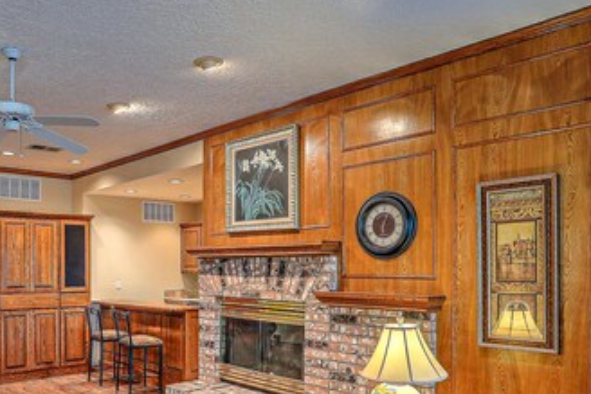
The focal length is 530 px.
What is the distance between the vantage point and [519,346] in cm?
338

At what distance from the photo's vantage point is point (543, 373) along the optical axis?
10.8ft

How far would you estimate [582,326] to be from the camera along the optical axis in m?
3.21

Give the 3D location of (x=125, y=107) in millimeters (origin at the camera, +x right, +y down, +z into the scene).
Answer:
(-1519, -793, 4612)

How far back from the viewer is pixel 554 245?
3.35 metres

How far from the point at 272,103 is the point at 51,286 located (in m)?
4.09

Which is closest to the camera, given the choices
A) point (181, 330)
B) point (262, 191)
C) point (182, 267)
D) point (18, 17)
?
point (18, 17)

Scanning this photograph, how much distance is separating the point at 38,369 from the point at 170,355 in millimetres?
1952

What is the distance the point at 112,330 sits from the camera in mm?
6553

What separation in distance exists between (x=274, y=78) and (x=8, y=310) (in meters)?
4.63

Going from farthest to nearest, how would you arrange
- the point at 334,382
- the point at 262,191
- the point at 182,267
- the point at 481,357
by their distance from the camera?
the point at 182,267
the point at 262,191
the point at 334,382
the point at 481,357

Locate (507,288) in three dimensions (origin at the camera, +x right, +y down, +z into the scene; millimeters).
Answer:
(1248, 583, 3474)

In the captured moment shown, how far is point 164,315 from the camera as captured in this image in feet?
20.1

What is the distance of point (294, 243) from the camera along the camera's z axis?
15.0 ft

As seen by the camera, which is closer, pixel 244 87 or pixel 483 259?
pixel 483 259

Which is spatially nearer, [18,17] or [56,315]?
[18,17]

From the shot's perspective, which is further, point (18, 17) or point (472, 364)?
point (472, 364)

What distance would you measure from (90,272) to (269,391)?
3.80 m

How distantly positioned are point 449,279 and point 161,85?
2538 mm

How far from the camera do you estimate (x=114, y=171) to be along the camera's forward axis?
6.89 m

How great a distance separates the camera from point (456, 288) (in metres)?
3.68

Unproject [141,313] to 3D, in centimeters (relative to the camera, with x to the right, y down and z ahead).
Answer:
(-201, 152, 650)

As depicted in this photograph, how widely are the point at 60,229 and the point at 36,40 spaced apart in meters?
4.18
